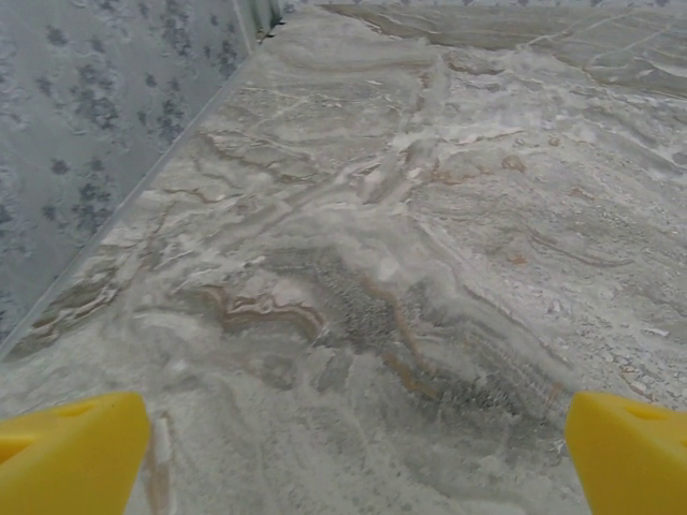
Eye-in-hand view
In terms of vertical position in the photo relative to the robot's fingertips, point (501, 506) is further down.
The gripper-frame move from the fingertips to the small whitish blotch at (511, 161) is 9.8 cm right, 1.3 cm up and 19.5 cm forward.
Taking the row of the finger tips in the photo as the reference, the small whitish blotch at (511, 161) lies above it.
